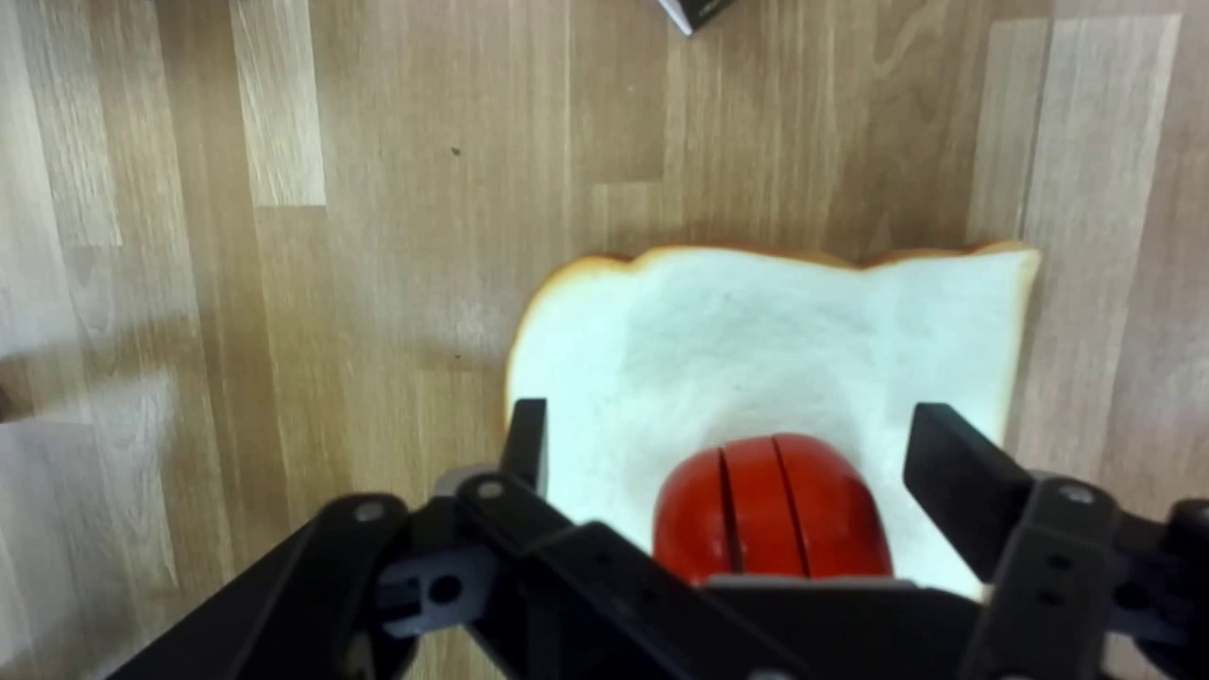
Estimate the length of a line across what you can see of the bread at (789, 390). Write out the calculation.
Physical span ~ 12.6 cm
Edge pixels: (511, 351), (1006, 421)
Span in pixels = sqrt((1006 - 511)**2 + (421 - 351)**2) = 500 px
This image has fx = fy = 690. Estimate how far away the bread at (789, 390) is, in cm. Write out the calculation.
Depth = focal length * physical span / span in pixels = 690 * 12.6 / 500 = 17.4 cm
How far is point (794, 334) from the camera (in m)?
0.173
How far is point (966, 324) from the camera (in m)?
0.163
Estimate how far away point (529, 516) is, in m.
0.108
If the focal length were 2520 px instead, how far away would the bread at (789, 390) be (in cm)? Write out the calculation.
Depth = focal length * physical span / span in pixels = 2520 * 12.6 / 500 = 63.5 cm
